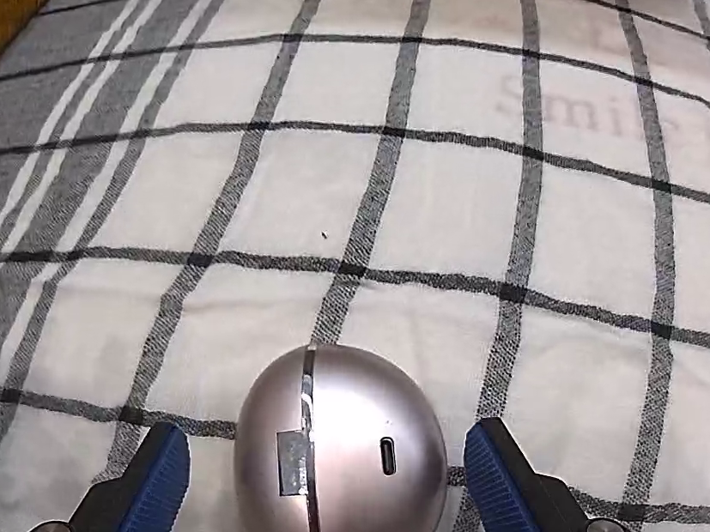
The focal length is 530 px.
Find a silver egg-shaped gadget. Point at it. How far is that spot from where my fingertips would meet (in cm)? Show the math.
Where the fingertips would meet: at (327, 438), depth ≈ 12.9 cm
Silver egg-shaped gadget: at (341, 462), depth ≈ 11.0 cm
Forward = object depth − fingertip depth = 11.0 − 12.9 = -1.9 cm
Right of the fingertips ≈ 0.3 cm
Down from the fingertips ≈ 0.0 cm
Straight-line distance = √(forward² + right² + down²) = √((-1.9)² + 0.3² + 0.0²) = 1.9 cm
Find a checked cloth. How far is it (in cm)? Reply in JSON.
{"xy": [694, 233], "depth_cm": 15.3}
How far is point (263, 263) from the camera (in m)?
0.168
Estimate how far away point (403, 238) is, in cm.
16.6
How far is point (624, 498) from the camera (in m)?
0.122
